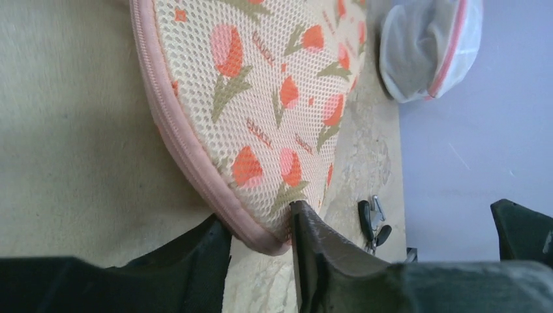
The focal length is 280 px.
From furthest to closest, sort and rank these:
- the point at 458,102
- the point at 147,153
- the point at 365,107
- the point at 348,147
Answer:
1. the point at 458,102
2. the point at 365,107
3. the point at 348,147
4. the point at 147,153

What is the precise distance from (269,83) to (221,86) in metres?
0.04

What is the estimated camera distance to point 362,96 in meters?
0.40

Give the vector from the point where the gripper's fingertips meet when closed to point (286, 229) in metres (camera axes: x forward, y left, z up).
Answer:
(-0.011, -0.011, -0.009)

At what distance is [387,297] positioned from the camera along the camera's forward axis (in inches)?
1.37

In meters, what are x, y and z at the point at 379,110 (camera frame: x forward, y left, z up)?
(0.452, -0.160, 0.079)

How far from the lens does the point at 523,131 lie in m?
0.46

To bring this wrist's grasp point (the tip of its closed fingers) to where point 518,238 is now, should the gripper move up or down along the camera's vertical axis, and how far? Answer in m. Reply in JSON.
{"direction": "down", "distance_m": 0.034}

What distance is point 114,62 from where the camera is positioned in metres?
0.14

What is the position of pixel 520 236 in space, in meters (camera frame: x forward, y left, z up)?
(0.206, -0.178, -0.057)

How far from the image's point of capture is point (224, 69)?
12.3 cm

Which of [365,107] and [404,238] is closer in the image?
[365,107]

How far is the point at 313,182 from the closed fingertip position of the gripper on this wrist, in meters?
0.04

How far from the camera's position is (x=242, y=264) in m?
0.20

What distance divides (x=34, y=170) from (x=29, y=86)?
0.04 metres

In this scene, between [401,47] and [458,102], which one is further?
[458,102]

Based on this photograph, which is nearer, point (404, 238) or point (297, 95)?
point (297, 95)

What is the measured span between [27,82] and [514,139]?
0.61 meters

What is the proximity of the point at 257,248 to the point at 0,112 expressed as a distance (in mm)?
115

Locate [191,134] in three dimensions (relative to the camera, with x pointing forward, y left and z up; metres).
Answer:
(0.104, 0.033, 0.009)

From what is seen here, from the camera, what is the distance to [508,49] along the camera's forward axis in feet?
1.52

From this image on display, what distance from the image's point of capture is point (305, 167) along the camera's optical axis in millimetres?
166

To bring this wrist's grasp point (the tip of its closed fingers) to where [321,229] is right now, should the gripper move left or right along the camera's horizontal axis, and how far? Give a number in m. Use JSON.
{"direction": "right", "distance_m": 0.023}

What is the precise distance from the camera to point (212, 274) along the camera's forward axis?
0.09m

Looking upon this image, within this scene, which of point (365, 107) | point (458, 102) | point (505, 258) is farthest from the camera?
point (458, 102)

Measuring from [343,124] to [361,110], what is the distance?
0.07 metres
